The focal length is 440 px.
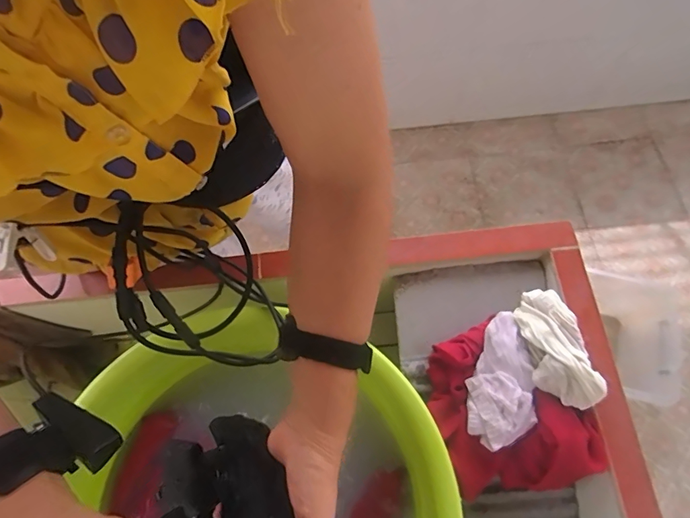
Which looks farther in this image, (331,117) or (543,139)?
(543,139)

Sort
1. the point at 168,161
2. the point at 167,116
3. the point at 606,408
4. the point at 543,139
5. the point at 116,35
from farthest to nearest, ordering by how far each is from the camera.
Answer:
the point at 543,139 → the point at 606,408 → the point at 168,161 → the point at 167,116 → the point at 116,35

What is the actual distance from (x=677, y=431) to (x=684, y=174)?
0.754 m

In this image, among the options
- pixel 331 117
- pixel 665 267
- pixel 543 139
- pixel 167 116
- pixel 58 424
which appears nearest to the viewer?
pixel 167 116

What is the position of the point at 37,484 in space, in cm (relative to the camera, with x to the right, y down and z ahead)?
(-20.2, 14.8, 28.7)

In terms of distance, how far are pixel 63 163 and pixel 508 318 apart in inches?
16.65

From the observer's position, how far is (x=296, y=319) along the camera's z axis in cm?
34.7

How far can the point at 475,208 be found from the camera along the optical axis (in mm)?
1317

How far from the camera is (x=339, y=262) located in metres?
0.320

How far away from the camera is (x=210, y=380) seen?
21.94 inches

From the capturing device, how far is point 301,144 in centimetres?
28.1

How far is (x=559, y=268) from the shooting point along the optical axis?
514 millimetres

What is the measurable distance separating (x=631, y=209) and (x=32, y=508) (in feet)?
4.888

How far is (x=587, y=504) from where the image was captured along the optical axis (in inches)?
19.12

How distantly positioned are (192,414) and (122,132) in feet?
1.284

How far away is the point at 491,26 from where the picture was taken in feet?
4.513

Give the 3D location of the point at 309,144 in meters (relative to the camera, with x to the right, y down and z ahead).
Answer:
(-0.023, -0.072, 0.277)

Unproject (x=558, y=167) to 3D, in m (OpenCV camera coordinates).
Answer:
(0.658, -0.281, 1.346)

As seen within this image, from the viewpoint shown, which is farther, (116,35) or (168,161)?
(168,161)

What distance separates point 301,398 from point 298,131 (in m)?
0.213

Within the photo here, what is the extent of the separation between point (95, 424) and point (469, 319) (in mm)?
391

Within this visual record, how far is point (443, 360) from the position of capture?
0.499m

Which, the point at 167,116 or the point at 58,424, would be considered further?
the point at 58,424
